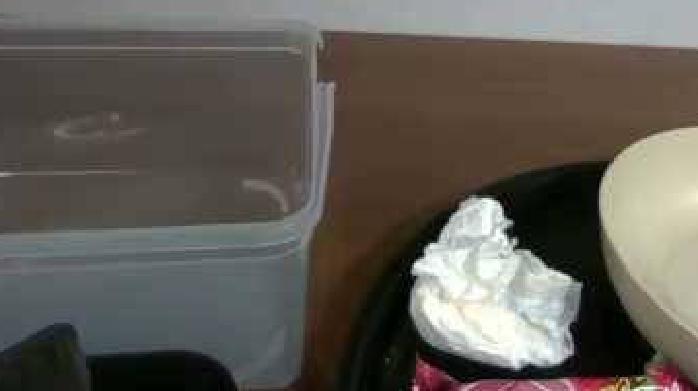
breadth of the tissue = 7.6 cm
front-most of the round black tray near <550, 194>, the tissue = The tissue
